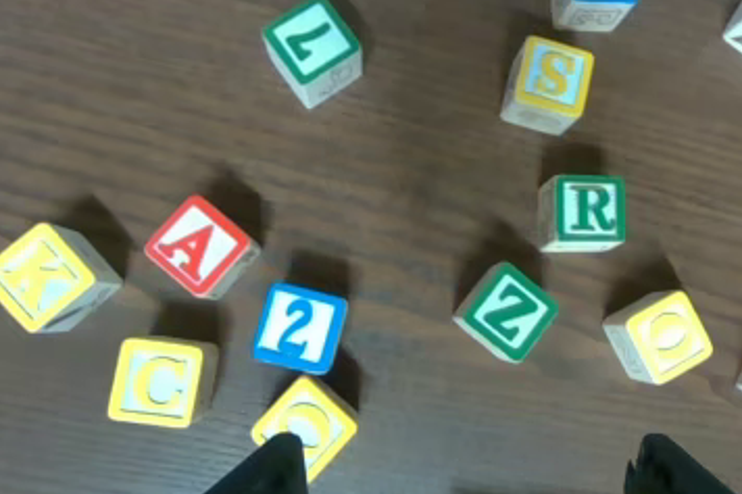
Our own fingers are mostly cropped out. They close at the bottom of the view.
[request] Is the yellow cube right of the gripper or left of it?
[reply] right
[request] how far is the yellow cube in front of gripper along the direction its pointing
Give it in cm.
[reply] 16.0 centimetres
